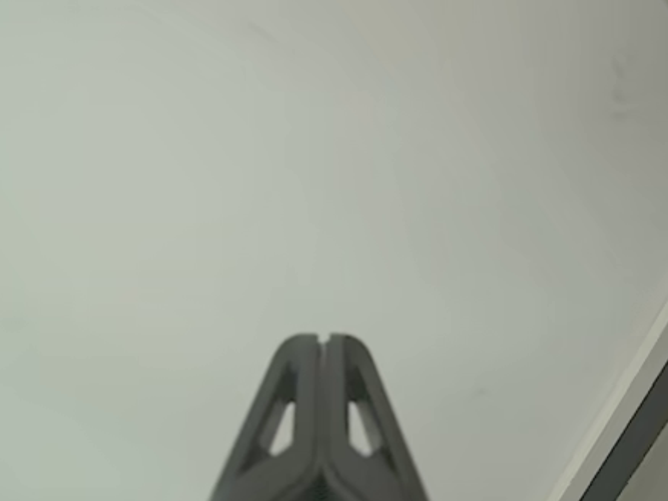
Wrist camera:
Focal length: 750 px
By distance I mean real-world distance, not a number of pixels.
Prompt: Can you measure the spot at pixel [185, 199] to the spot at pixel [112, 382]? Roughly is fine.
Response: 19 centimeters.

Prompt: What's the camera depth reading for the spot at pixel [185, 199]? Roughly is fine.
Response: 59 centimeters.

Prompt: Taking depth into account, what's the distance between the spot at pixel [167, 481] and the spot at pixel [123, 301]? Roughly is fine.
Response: 20 centimeters.

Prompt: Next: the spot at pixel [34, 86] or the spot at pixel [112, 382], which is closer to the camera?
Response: The spot at pixel [34, 86].

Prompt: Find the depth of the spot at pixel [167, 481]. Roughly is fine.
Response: 70 centimeters.

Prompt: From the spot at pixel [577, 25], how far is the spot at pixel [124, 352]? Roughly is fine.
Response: 45 centimeters.

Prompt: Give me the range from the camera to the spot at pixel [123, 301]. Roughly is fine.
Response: 62 centimeters.

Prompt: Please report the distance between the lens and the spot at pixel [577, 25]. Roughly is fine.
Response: 56 centimeters.

